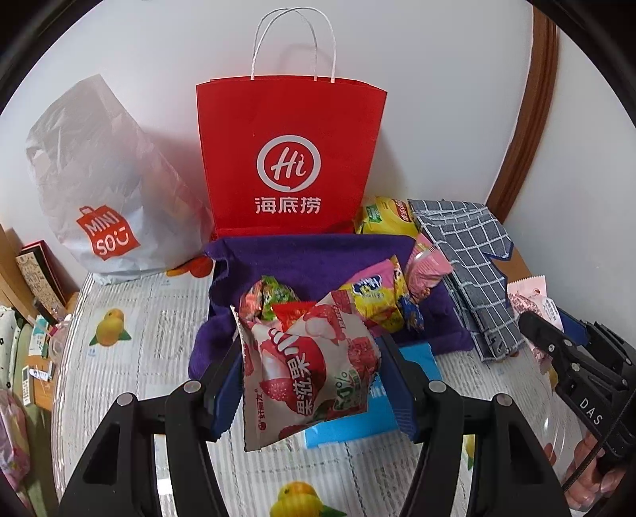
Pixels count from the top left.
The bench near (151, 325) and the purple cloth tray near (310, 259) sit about 26.5 centimetres from each other.
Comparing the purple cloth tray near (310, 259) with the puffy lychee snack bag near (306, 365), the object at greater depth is the purple cloth tray.
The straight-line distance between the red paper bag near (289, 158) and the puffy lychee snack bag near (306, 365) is 27.1 centimetres.
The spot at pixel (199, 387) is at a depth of 7.3 centimetres.
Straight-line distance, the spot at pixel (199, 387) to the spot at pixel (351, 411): 6.7 centimetres.
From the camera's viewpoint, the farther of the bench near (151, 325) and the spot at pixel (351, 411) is the bench near (151, 325).
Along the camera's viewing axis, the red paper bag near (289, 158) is 28.8 centimetres out.
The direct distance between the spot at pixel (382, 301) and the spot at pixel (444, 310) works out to 11.7 centimetres.
